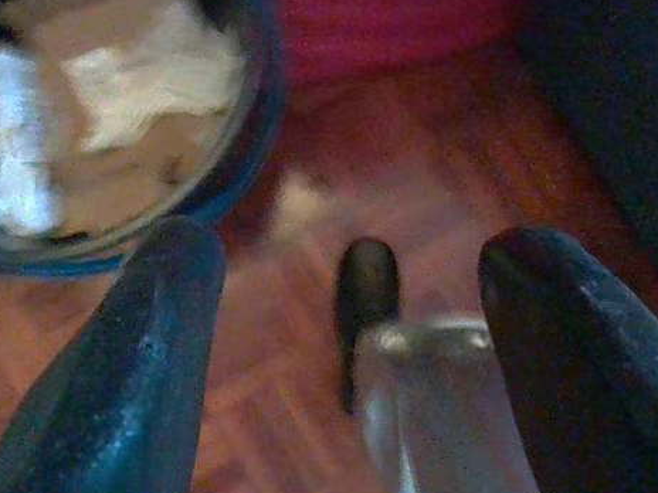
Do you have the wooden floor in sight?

yes

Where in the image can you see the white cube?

can't see any white cube

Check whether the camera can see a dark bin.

yes

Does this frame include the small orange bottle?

no

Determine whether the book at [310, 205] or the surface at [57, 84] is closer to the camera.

not in the image

